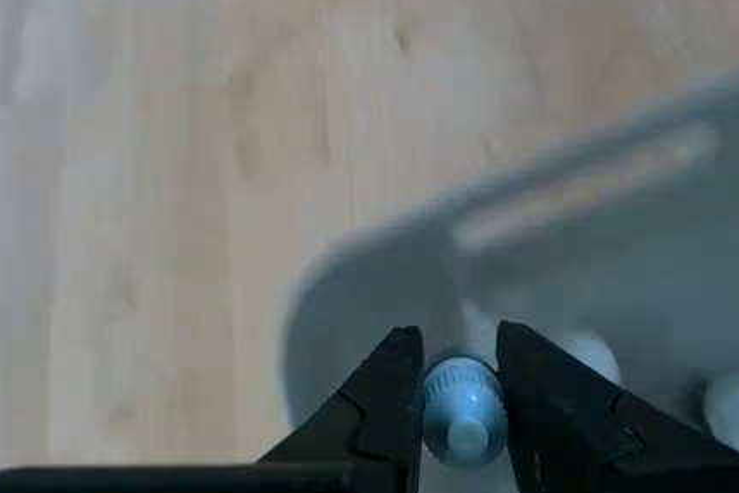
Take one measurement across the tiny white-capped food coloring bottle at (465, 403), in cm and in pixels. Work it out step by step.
Real size ~ 1.8 cm
Edges: (465, 355), (465, 468)
Size in the image = 468 - 355 = 113 px
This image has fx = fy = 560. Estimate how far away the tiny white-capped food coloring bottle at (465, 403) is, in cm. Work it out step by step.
Depth = focal length * real size / size in the image = 560 * 1.8 / 113 = 8.9 cm
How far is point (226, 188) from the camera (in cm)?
23.8
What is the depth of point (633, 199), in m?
0.177
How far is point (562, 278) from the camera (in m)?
0.180
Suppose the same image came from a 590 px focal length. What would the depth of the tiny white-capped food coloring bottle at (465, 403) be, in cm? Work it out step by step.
Depth = focal length * real size / size in the image = 590 * 1.8 / 113 = 9.4 cm
